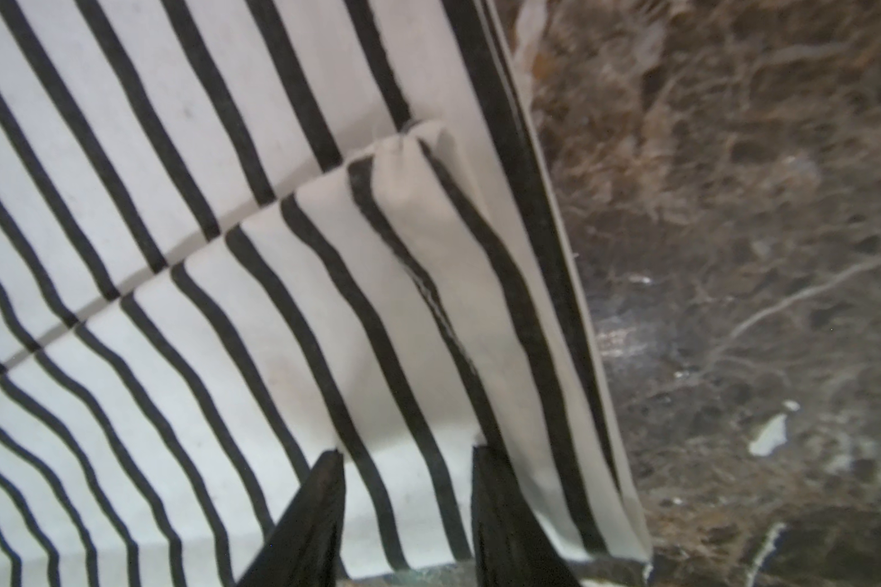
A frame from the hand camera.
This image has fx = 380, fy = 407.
### Move the end effector until it points at the cloth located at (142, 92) — how far in each direction, sideways and vertical?
left by 6.0 centimeters; up by 8.1 centimeters

### how far ahead of the gripper tips is the cloth along its axis
2.7 centimeters

